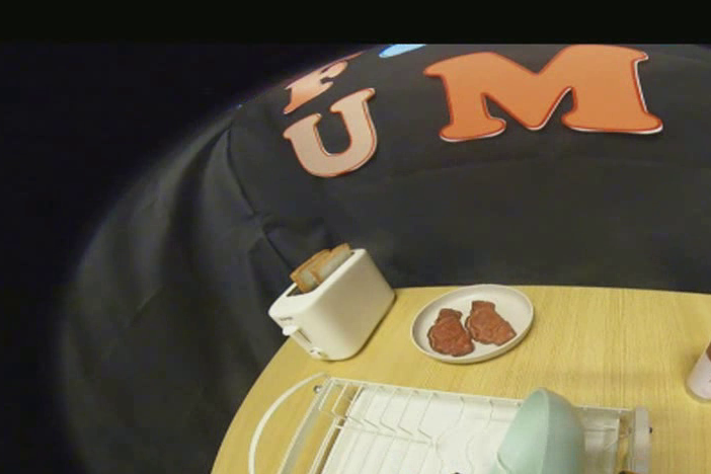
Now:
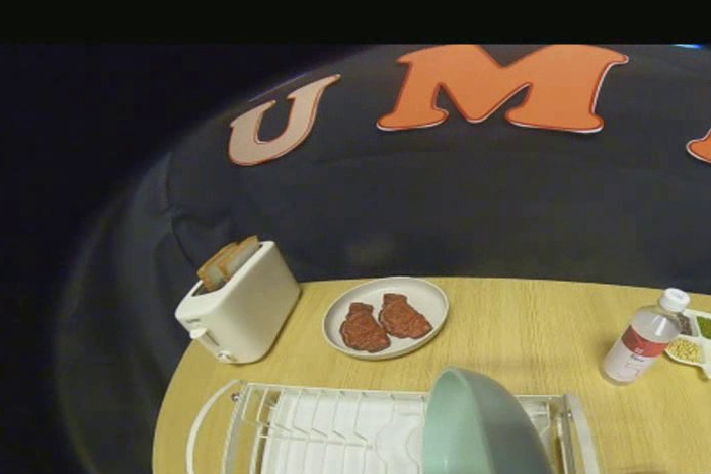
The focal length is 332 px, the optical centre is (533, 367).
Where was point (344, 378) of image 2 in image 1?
[426, 379]
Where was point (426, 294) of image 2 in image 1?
[514, 302]
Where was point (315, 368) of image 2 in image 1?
[400, 368]
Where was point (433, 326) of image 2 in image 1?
[517, 333]
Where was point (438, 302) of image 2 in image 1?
[524, 310]
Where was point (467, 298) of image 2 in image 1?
[554, 307]
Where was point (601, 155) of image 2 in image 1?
[671, 156]
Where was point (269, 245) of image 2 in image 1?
[361, 252]
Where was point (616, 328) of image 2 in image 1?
[705, 340]
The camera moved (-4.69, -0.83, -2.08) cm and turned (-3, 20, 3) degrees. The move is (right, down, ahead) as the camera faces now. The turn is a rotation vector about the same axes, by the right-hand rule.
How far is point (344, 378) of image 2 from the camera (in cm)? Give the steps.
In image 1: (426, 379)
Lens distortion: too large to triangulate
Estimated depth ≈ 40.4 cm
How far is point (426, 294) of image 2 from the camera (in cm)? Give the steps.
In image 1: (514, 302)
Lens distortion: too large to triangulate
Estimated depth ≈ 50.0 cm
